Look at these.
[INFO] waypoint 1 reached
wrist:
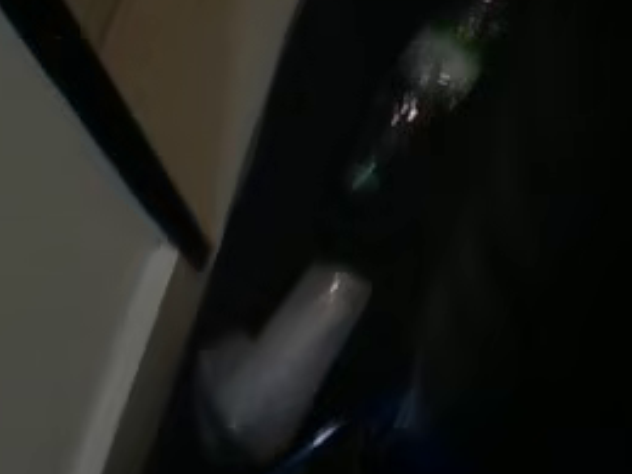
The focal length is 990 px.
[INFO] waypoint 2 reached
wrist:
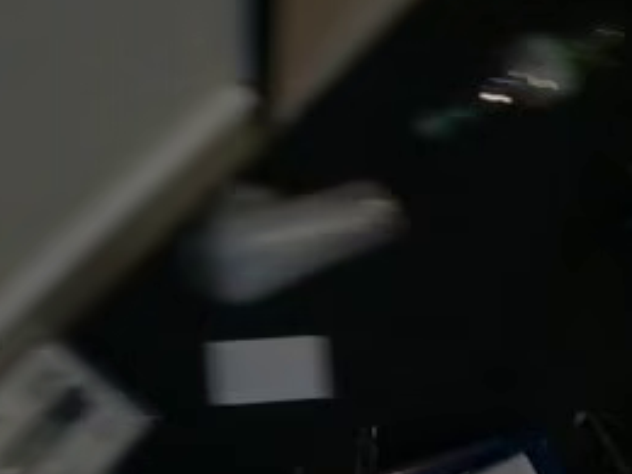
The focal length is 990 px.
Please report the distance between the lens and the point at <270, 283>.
696 mm

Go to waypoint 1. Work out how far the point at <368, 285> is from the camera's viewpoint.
707 mm

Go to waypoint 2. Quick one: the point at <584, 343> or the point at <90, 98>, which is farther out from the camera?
The point at <584, 343>

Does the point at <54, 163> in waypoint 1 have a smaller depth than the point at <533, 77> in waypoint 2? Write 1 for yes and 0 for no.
1

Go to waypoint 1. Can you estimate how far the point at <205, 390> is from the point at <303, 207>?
161 mm

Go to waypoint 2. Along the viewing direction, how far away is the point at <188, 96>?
646 mm

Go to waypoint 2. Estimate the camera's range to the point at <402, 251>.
741 mm

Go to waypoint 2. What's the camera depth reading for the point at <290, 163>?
765 mm

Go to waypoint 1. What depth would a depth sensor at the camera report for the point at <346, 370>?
690 mm

